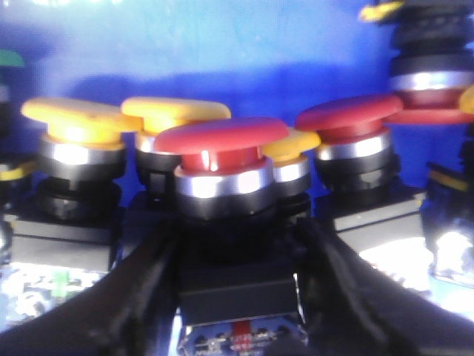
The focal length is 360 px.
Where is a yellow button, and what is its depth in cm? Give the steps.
Location: (161, 114)
Opposite edges: (133, 115), (229, 115)
Apparent span = 229 - 133 = 96 px
Real span ≈ 3.3 cm
Depth = focal length · real span / apparent span = 360 · 3.3 / 96 = 12.4 cm
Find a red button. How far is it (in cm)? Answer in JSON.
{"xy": [346, 118], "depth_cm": 12.6}
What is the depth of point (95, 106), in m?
0.130
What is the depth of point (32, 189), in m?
0.137
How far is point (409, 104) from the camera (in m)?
0.132
